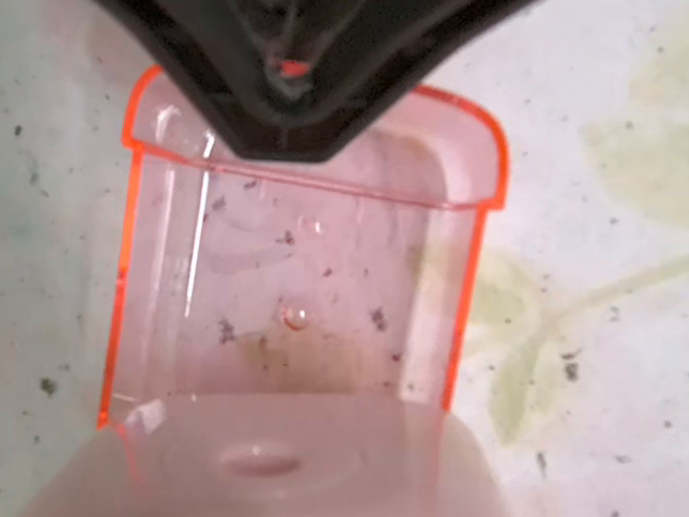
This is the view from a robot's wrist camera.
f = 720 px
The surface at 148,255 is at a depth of 13.6 cm.
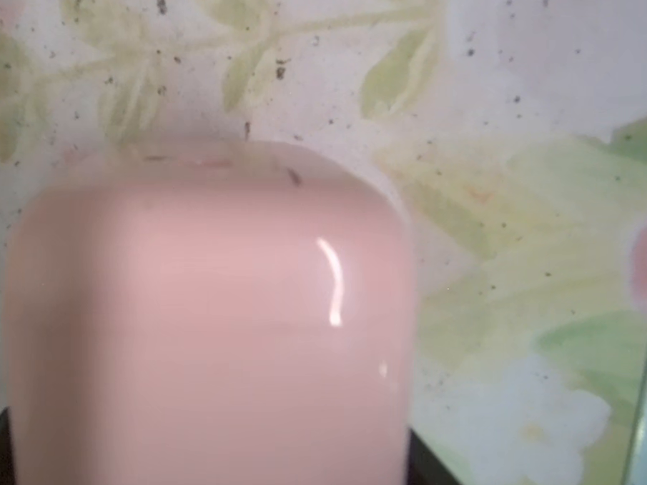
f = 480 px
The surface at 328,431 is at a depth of 7.4 cm.
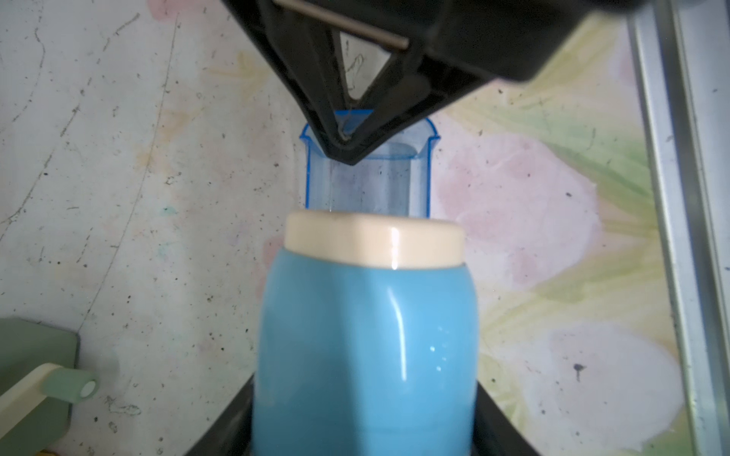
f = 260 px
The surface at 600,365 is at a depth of 12.3 cm.
